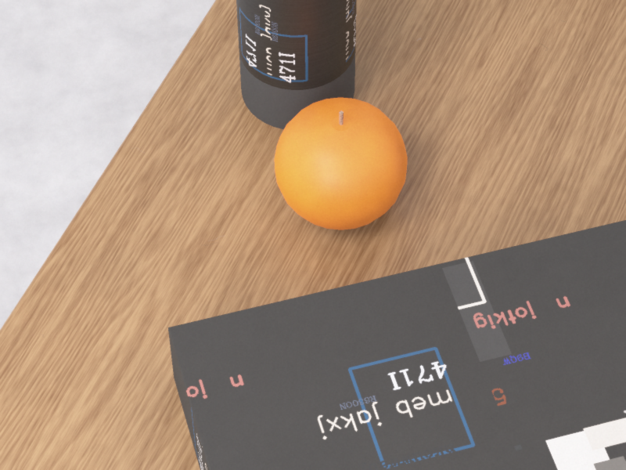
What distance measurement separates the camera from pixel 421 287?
111.7cm

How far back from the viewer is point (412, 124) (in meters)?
1.263

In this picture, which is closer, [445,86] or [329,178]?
[329,178]

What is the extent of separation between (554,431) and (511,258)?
0.393 ft

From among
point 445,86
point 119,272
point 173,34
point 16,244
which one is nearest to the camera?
point 119,272

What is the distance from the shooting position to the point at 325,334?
3.599 feet

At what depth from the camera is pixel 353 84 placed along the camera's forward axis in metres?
1.267

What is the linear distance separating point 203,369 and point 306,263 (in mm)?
138

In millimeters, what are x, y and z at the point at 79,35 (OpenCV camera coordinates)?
(-315, -269, 2592)

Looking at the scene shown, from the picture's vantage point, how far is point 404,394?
1072 millimetres

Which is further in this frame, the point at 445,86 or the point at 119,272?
the point at 445,86

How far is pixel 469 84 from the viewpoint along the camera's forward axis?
4.214 ft

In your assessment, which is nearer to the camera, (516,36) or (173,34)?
(516,36)

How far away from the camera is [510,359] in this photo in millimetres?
1086

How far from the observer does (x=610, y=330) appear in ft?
3.601

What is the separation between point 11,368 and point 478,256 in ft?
0.939

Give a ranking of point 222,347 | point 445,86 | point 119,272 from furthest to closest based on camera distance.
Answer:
point 445,86, point 119,272, point 222,347

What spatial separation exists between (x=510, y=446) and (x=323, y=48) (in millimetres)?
296

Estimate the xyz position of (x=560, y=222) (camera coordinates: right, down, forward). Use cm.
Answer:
(15.6, -0.8, 121.3)

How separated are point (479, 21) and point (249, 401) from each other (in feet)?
1.236

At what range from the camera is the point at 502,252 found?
1132 millimetres

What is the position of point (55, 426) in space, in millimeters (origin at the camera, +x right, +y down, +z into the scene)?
(-150, 112, 1124)

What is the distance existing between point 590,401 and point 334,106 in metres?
0.246
